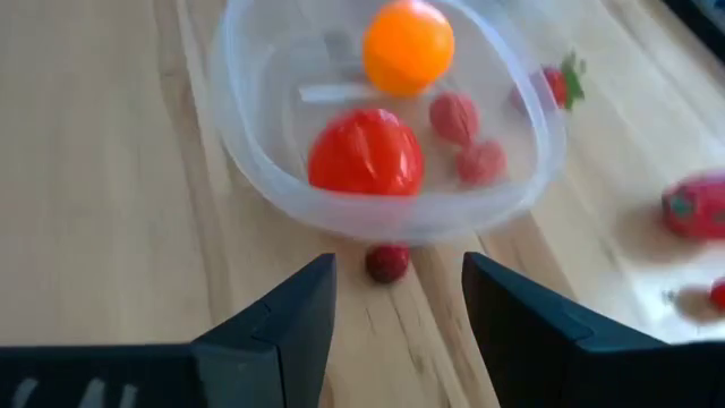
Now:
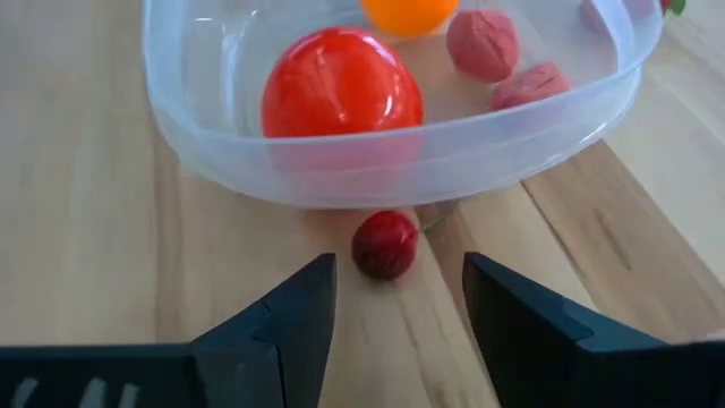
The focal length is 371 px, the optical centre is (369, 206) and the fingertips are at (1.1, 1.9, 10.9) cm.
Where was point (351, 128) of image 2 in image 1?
[383, 186]
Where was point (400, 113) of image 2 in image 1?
[412, 177]
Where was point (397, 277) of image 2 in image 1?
[391, 282]
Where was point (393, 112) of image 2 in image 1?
[408, 177]
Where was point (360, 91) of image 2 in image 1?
[389, 162]
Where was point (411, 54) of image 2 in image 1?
[400, 107]
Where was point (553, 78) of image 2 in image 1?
[498, 156]
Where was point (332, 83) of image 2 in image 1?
[369, 154]
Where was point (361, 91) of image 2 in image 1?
[389, 162]
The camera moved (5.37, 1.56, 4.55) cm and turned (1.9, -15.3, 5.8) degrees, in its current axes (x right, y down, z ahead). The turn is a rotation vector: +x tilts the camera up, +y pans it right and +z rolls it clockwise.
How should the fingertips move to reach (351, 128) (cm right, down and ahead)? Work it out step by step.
Match in image 1: (383, 186)
Lens distortion: small
With the camera's turn undone = (383, 186) rotated by (-1.9, 15.3, -5.8) degrees = (484, 191)
Shift in x = 484 - 351 = 133 px
Pixels from centre = 484 - 369 = 115 px
Depth = (focal length × move right - pixels from centre × move ahead) / shift = (371 × 5.37 - 115 × 4.55) / 133 = (1992.27 - 523.25) / 133 = 1469.02 / 133 = 11.0 cm
Right of the camera = (x - centre x) × depth / focal length = (351 - 369) × 11.0 / 371 = -0.5 cm
Down from the camera = (y - centre y) × depth / focal length = (128 - 206) × 11.0 / 371 = -2.3 cm
From the fingertips = (right, down, depth) - fingertips = (-0.5, -2.3, 11.0) - (1.1, 1.9, 10.9) = (-1.6, -4.2, 0.1) cm
If I closed now, would that point be between the fingertips? no
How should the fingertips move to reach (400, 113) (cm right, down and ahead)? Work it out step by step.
Match in image 1: (412, 177)
Lens distortion: small
With the camera's turn undone = (412, 177) rotated by (-1.9, 15.3, -5.8) degrees = (515, 178)
Shift in x = 515 - 400 = 115 px
Pixels from centre = 515 - 369 = 146 px
Depth = (focal length × move right - pixels from centre × move ahead) / shift = (371 × 5.37 - 146 × 4.55) / 115 = (1992.27 - 664.3) / 115 = 1327.97 / 115 = 11.5 cm
Right of the camera = (x - centre x) × depth / focal length = (400 - 369) × 11.5 / 371 = 1.0 cm
Down from the camera = (y - centre y) × depth / focal length = (113 - 206) × 11.5 / 371 = -2.9 cm
From the fingertips = (right, down, depth) - fingertips = (1.0, -2.9, 11.5) - (1.1, 1.9, 10.9) = (-0.1, -4.8, 0.6) cm
If I closed now, would that point be between the fingertips? no
